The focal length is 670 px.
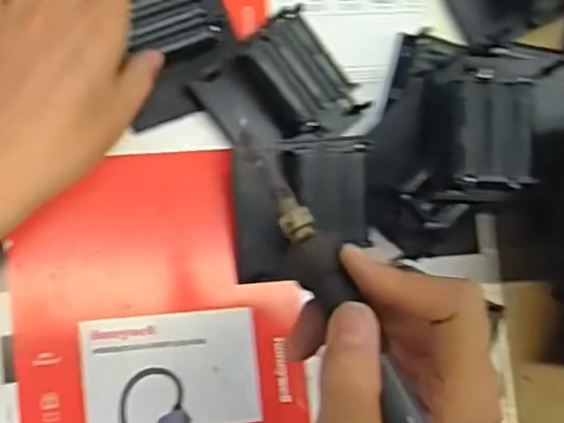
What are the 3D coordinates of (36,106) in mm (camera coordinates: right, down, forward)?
(-106, -46, 279)

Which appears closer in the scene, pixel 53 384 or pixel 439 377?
pixel 439 377

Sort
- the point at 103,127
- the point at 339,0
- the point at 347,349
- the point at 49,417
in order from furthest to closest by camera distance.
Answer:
the point at 339,0
the point at 49,417
the point at 103,127
the point at 347,349

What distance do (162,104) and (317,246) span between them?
0.528ft

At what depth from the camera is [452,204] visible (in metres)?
0.415

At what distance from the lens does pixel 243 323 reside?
0.388m

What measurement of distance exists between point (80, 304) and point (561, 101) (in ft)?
0.935

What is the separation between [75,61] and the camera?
0.945ft

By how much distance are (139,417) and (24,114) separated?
0.596ft

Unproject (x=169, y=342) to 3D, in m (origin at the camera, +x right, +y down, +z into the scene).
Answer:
(-0.064, 0.075, 0.373)

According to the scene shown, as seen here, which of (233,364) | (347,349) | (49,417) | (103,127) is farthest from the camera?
(233,364)

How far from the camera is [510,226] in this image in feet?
1.425

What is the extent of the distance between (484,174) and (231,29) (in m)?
0.160

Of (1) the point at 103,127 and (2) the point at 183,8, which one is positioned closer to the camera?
(1) the point at 103,127

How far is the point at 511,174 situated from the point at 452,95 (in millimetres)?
52

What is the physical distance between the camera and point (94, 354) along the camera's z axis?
0.357 meters

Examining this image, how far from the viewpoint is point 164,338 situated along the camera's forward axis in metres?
0.373

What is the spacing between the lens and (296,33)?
1.337ft

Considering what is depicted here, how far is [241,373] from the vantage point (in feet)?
1.266

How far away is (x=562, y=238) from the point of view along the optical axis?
401 mm

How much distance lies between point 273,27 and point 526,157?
151mm

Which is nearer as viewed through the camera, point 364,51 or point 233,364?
point 233,364

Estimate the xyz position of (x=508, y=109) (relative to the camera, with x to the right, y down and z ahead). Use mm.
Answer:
(113, -52, 401)
